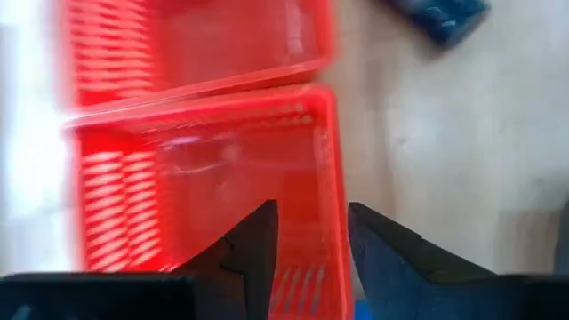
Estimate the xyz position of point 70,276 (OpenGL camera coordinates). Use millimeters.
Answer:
(-27, -14, -36)

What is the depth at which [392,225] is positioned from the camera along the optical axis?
83 mm

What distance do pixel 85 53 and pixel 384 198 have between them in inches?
8.29

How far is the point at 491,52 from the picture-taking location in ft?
0.573

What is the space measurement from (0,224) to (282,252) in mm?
293

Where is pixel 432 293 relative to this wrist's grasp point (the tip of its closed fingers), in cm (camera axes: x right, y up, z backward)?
(1.8, -0.6, 5.5)

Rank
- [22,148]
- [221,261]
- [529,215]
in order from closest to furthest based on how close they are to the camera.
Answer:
[221,261] → [529,215] → [22,148]

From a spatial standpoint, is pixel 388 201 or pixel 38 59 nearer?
pixel 388 201

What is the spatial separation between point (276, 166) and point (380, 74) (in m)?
0.093

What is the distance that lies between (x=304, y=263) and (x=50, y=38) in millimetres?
321

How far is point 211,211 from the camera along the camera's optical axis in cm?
21.3

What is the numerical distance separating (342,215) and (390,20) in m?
0.132

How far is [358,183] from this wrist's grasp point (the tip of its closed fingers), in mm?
90

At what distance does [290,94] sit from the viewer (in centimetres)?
16.1

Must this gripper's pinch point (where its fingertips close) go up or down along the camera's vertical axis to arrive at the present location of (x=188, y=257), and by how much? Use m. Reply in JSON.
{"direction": "down", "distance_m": 0.053}

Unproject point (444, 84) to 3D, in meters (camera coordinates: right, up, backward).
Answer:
(0.100, 0.049, -0.181)

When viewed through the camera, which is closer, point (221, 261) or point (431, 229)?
point (221, 261)

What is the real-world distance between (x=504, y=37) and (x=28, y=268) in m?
0.431

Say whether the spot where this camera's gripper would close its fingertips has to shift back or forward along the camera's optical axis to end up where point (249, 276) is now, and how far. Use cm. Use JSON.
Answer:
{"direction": "back", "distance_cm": 4.8}

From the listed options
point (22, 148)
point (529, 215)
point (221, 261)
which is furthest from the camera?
point (22, 148)

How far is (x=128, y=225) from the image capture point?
196 mm

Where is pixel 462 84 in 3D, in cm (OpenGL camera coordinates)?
(11.0, 4.9, -17.9)

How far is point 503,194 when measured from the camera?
17.2 centimetres

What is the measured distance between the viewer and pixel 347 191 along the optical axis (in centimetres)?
19.1

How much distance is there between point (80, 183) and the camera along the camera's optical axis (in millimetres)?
173

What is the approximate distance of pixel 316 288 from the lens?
0.182m
